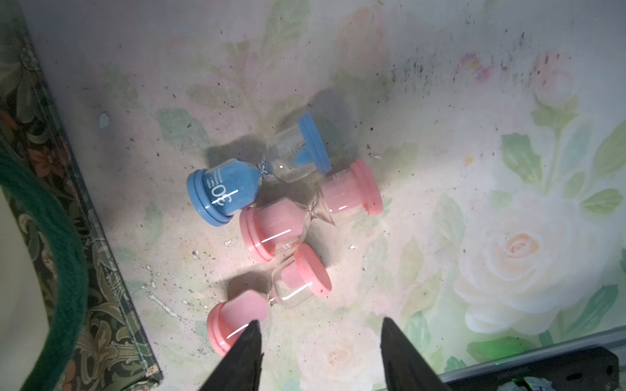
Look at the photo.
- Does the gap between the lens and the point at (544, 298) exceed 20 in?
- nope
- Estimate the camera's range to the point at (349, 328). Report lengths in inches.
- Depth: 8.5 in.
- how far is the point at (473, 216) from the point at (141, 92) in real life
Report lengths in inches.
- I get 11.9 in.
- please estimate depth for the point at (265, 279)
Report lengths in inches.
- I'd estimate 8.1 in.
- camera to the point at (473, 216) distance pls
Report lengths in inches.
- Roughly 7.9 in.
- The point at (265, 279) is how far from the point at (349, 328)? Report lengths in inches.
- Somewhere around 3.7 in.
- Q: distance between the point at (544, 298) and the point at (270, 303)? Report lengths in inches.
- About 10.4 in, straight-line.
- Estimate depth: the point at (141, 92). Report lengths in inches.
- I'd estimate 7.1 in.
